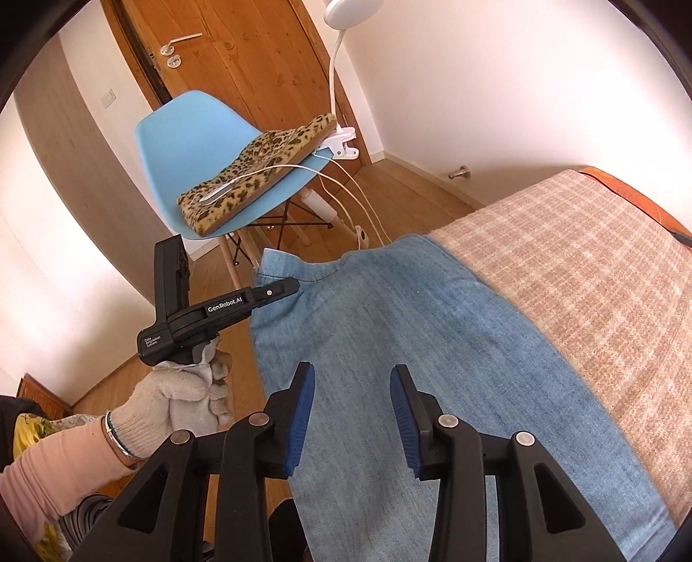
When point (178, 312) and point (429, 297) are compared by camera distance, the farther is point (429, 297).
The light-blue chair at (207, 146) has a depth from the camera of 61.4cm.
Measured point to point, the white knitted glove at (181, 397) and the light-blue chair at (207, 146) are 74.1cm apart.
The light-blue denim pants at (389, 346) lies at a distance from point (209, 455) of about 18.0cm.
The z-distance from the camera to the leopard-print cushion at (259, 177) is 41.9cm.
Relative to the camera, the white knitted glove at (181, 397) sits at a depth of 18.3cm.
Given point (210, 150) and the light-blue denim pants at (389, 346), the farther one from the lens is point (210, 150).
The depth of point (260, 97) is 78.9cm.
